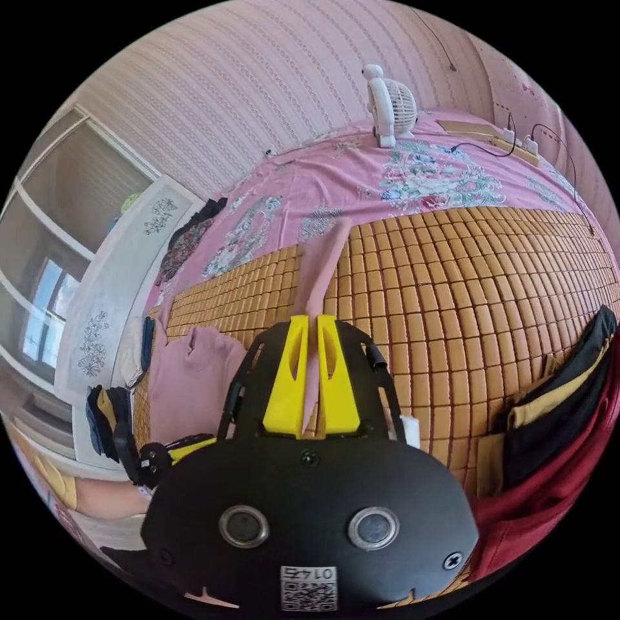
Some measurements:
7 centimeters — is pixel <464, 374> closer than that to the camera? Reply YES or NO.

NO

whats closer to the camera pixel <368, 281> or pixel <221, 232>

pixel <368, 281>

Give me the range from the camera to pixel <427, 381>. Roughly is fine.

20 centimeters

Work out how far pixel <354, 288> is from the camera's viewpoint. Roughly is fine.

30 centimeters

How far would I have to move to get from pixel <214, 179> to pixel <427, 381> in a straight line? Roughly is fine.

205 centimeters

